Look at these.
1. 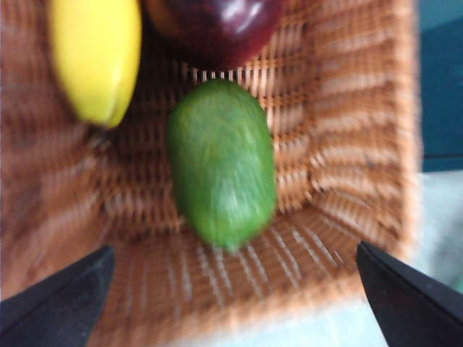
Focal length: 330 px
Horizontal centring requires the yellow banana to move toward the right.
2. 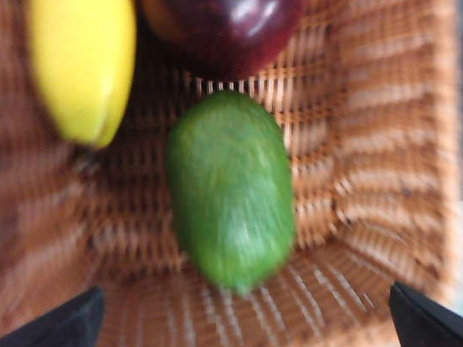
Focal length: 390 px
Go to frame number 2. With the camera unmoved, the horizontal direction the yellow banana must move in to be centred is right.
